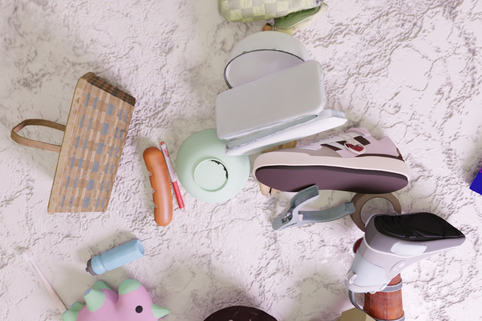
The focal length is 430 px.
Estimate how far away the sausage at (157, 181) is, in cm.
85.5
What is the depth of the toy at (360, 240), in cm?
83.5
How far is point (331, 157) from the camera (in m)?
0.73
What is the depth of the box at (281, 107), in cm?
73.2
